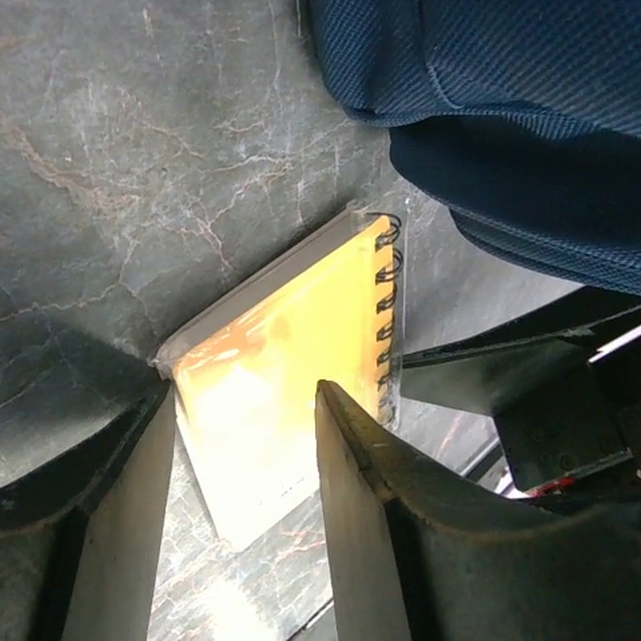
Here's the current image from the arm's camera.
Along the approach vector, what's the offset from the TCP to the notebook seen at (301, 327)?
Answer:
2 centimetres
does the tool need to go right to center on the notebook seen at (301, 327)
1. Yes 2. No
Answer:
1
